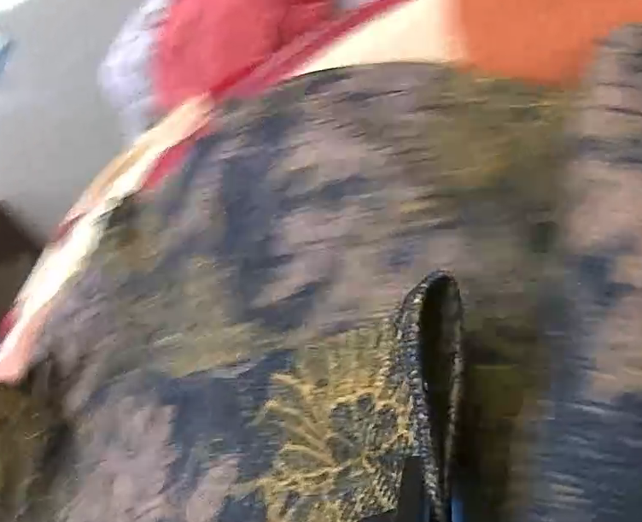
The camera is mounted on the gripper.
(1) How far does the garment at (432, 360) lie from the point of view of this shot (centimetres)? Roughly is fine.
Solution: about 11 centimeters
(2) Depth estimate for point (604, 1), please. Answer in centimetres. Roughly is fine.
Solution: about 17 centimeters
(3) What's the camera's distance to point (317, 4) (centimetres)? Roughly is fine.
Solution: about 62 centimeters
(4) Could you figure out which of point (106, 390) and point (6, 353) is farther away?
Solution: point (6, 353)
